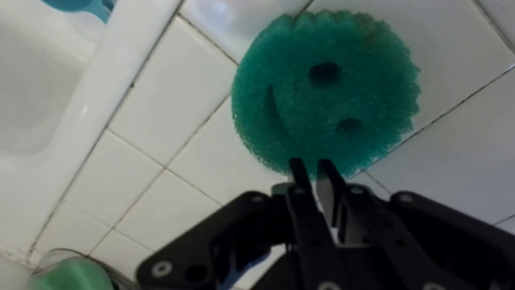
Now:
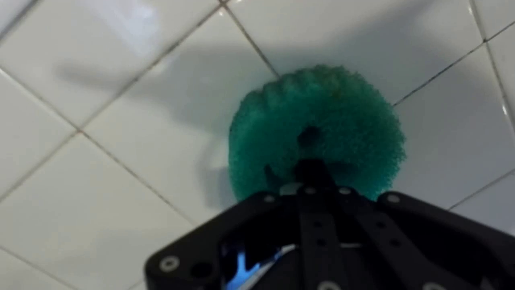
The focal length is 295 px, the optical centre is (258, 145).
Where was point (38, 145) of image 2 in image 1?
[140, 174]
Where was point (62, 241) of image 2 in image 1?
[165, 233]
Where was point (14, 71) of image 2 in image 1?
[118, 130]
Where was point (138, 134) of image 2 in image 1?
[200, 163]
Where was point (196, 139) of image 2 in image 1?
[241, 165]
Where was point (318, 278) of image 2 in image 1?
on the gripper
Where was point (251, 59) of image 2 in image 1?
hidden
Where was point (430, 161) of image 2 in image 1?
[467, 172]
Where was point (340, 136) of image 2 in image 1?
moved
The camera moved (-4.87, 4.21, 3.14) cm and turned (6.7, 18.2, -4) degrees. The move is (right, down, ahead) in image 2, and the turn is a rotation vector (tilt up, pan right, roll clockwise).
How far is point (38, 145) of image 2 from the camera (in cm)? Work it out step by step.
Match in image 1: (140, 174)
Lens distortion: small
With the camera's turn undone = (140, 174) rotated by (-6.7, -18.2, 4) degrees = (3, 206)
Shift in y = 206 − 145 = 61 px
Pixels from centre = 206 − 145 = 61 px
Depth = (focal length × move down − pixels from centre × move ahead) ÷ shift = (295 × 4.21 − 61 × 3.14) ÷ 61 = (1241.95 − 191.54) ÷ 61 = 1050.41 ÷ 61 = 17.2 cm
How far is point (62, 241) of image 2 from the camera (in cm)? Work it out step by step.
Match in image 1: (165, 233)
Lens distortion: small
With the camera's turn undone = (165, 233) rotated by (-6.7, -18.2, 4) degrees = (29, 281)
Shift in y = 281 − 241 = 40 px
Pixels from centre = 281 − 145 = 136 px
Depth = (focal length × move down − pixels from centre × move ahead) ÷ shift = (295 × 4.21 − 136 × 3.14) ÷ 40 = (1241.95 − 427.04) ÷ 40 = 814.91 ÷ 40 = 20.4 cm
